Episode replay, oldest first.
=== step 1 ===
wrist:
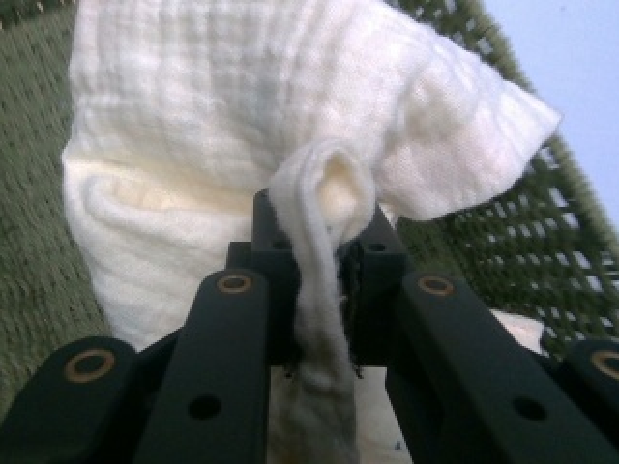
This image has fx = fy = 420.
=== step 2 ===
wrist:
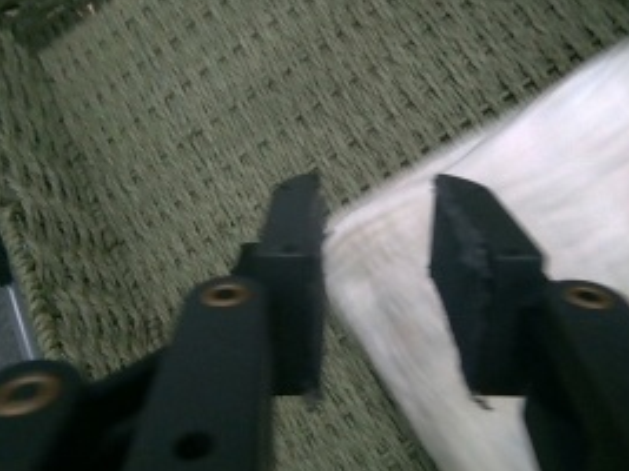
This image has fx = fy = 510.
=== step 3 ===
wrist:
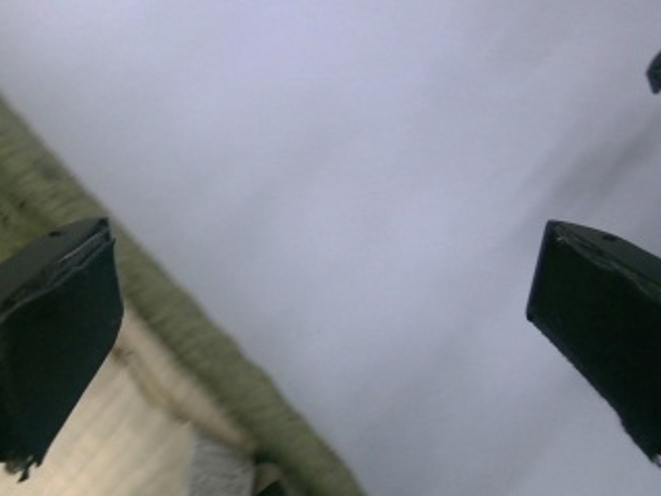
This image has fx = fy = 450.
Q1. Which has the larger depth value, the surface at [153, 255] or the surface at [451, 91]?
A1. the surface at [451, 91]

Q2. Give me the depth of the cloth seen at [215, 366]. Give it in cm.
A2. approximately 19.9 centimeters

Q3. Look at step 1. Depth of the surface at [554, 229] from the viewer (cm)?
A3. approximately 18.7 centimeters

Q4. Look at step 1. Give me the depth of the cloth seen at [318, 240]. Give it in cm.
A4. approximately 8.6 centimeters

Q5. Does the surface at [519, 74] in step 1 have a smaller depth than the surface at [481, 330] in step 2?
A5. no

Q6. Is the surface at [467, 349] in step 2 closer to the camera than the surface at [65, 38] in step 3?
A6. yes

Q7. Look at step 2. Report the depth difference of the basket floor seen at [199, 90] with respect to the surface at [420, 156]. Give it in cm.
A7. approximately 4.1 centimeters

